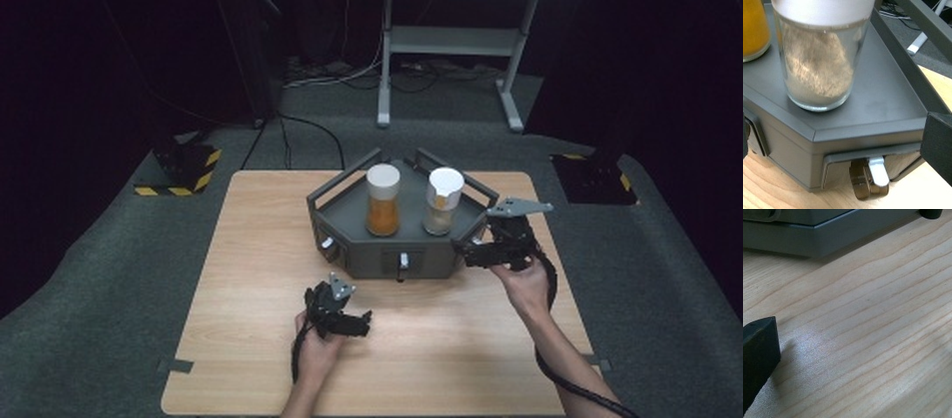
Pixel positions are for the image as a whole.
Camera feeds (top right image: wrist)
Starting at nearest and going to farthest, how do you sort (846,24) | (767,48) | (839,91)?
(846,24)
(839,91)
(767,48)

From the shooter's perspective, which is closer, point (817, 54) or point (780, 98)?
point (817, 54)

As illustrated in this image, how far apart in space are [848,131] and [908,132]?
0.142 ft

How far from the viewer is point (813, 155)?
0.132m

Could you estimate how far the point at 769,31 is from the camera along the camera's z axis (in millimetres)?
215

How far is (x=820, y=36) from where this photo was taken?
11.7 centimetres

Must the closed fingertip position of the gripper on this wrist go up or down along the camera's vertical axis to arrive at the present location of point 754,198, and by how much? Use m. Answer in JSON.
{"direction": "down", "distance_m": 0.102}

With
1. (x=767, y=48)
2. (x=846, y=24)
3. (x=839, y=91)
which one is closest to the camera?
(x=846, y=24)

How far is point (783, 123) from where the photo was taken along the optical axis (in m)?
0.125

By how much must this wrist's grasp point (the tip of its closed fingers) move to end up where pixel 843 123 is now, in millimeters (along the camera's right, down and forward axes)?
(5, 11, 65)

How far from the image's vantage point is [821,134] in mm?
123

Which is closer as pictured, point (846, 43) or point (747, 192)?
point (846, 43)

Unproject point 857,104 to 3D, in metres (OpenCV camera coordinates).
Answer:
(0.009, 0.000, 0.195)

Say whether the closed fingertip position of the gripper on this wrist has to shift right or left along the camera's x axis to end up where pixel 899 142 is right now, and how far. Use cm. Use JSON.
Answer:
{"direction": "right", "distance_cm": 4.8}

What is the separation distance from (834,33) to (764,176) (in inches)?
7.54

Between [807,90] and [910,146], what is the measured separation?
0.092 metres

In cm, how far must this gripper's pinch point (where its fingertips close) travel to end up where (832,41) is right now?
4.8

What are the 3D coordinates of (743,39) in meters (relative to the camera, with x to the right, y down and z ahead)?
(-0.109, -0.069, 0.184)

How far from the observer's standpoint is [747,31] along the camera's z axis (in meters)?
0.183

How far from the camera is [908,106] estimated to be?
0.206 m

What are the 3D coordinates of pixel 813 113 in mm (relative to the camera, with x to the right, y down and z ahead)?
(-32, 9, 177)

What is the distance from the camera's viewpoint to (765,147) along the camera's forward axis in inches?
6.77

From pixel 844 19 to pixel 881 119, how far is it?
0.105 m

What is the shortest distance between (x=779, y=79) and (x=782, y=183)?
124 mm

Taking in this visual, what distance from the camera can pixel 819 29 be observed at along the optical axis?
113 millimetres

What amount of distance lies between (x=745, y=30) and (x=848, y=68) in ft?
0.393

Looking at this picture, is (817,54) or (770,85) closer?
(817,54)
